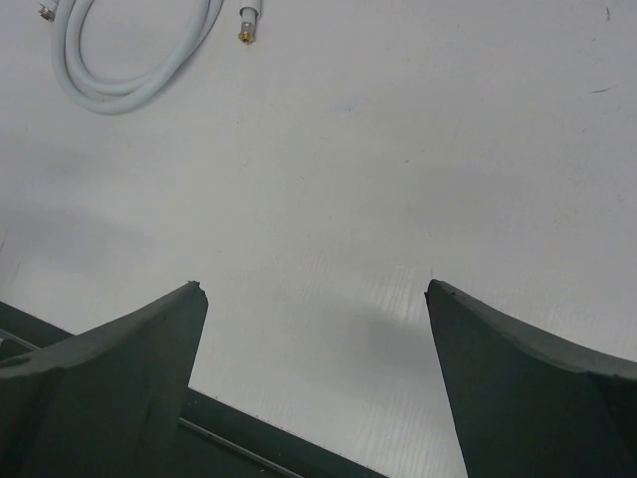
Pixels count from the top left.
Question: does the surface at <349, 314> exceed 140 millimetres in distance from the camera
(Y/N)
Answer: Y

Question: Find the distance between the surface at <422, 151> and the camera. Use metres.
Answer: ~0.345 metres

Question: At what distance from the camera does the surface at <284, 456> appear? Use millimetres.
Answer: ~338 millimetres

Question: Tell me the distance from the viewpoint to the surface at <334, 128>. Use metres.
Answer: ~0.374 metres

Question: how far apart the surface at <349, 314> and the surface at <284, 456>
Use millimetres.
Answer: ~137 millimetres

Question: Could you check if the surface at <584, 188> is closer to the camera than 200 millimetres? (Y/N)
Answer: N

